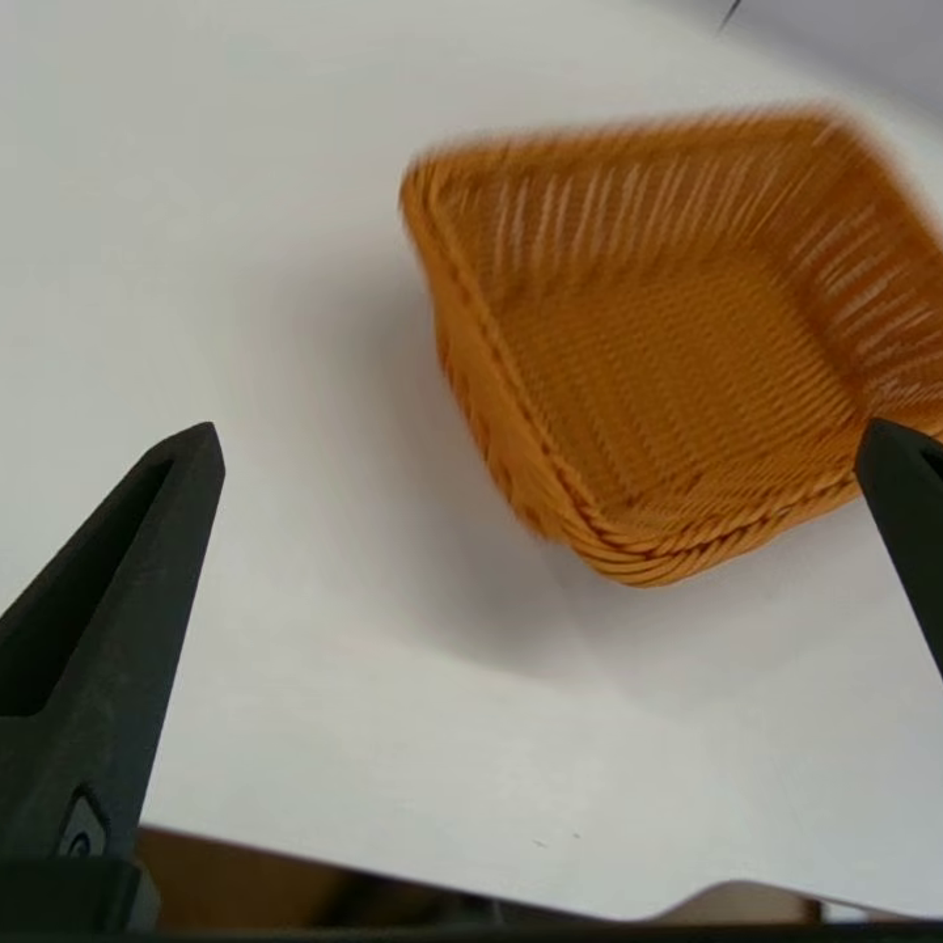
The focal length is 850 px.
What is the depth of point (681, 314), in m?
0.445
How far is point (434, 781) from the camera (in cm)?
32.1
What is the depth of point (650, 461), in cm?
40.5
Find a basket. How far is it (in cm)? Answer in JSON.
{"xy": [701, 329], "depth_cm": 44.7}
